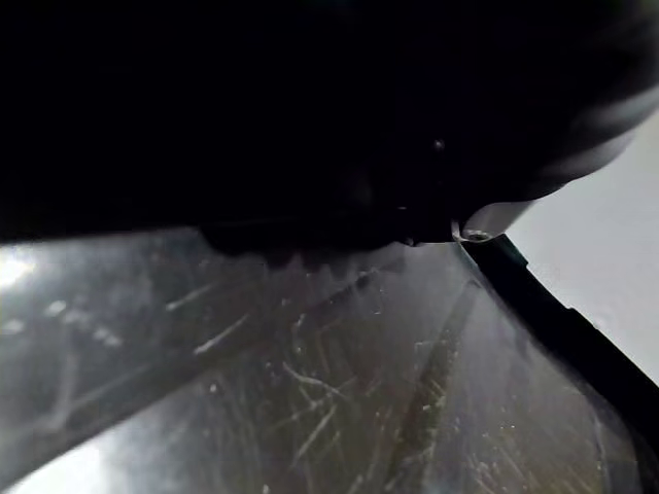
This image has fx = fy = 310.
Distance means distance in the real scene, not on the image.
Q: dist point (356,387) to point (185,286)? Tell me briefly.
A: 5.5 centimeters or so.
Q: How far is point (253,254) from me, looking through this camera? Tell me briefly.
A: The camera is 8.4 centimeters from point (253,254).
Q: camera distance: point (628,127) less than point (356,387)?
A: Yes.
